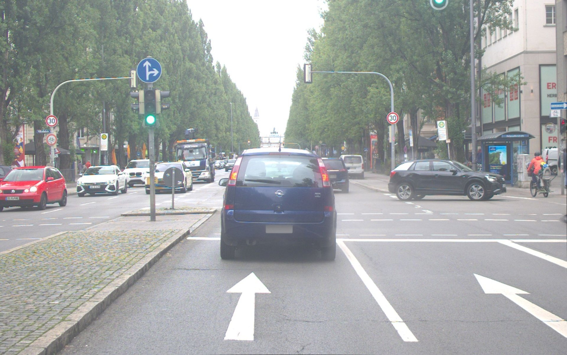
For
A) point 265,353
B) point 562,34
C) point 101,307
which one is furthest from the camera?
point 562,34

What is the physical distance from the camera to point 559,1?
70.2m

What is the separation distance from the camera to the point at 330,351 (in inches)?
316

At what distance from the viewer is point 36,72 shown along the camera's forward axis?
6026 cm

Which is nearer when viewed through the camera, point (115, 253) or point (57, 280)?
point (57, 280)

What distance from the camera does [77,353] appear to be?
7729mm

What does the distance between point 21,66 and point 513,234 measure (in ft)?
149

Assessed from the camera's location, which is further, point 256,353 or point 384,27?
point 384,27

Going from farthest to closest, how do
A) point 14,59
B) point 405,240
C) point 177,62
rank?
1. point 14,59
2. point 177,62
3. point 405,240

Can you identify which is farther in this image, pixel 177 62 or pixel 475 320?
pixel 177 62

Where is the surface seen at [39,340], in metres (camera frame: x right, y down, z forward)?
(-1.85, 1.26, 7.71)

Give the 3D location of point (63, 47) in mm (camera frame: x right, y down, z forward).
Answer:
(-13486, -7740, 62500)

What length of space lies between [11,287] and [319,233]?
15.1 feet

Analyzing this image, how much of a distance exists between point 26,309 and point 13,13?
52876mm

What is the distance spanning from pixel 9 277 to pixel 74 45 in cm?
6603

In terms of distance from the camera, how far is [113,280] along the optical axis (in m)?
11.2

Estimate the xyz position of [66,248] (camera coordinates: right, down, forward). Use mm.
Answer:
(-3333, 1139, 15630)

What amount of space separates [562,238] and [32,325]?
42.9 ft

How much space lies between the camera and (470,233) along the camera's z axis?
66.1 ft

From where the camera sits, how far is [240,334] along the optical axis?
8735 millimetres

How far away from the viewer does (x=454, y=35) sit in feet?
194

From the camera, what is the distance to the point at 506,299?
1094 cm

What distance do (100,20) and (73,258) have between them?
5941 cm
